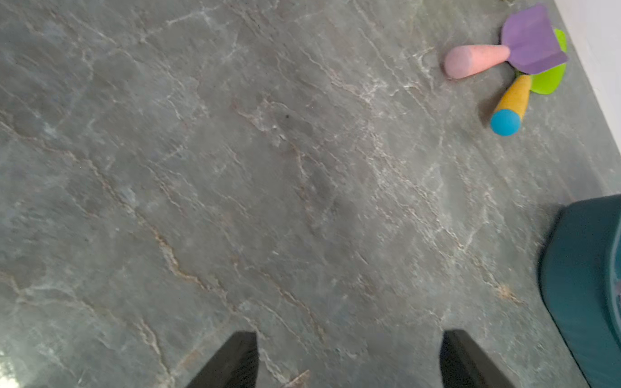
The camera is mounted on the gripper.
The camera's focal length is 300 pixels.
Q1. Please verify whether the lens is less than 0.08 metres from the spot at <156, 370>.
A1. No.

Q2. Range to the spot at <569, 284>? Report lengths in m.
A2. 0.262 metres or so.

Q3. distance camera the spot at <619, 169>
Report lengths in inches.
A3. Its depth is about 16.3 inches.

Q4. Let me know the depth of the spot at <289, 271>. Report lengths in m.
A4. The spot at <289, 271> sits about 0.190 metres away.

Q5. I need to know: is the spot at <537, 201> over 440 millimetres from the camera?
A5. No.

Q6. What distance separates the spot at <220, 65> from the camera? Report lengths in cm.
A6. About 18.6 centimetres.

